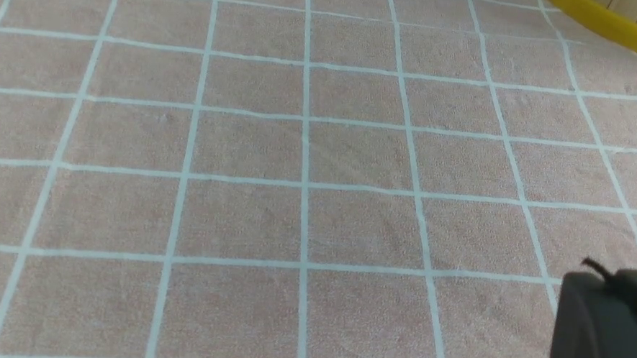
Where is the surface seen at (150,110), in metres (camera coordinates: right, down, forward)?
(-0.072, -0.030, 0.285)

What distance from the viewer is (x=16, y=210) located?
0.243 m

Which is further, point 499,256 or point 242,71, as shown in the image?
point 242,71

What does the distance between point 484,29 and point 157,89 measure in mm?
187

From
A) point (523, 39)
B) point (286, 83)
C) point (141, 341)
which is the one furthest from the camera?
point (523, 39)

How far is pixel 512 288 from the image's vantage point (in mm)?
248

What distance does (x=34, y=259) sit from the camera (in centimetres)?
23.0

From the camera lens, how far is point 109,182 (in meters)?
0.257

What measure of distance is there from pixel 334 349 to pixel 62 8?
21.7 cm

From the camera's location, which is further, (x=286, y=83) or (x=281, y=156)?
(x=286, y=83)

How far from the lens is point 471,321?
9.34 inches

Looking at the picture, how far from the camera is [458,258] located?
0.836ft

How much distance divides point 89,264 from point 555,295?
0.172 metres

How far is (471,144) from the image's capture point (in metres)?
0.300

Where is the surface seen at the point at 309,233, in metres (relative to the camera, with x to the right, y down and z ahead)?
(-0.003, 0.021, 0.253)

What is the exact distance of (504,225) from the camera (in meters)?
0.270

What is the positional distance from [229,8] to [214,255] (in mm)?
156

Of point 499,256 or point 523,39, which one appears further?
point 523,39

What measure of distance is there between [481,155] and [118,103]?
16.4 cm

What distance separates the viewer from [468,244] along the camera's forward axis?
261mm

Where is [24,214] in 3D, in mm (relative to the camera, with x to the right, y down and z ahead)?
(-106, 13, 242)

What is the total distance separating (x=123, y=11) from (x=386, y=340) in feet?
0.693

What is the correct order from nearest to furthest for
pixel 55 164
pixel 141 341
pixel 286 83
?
1. pixel 141 341
2. pixel 55 164
3. pixel 286 83
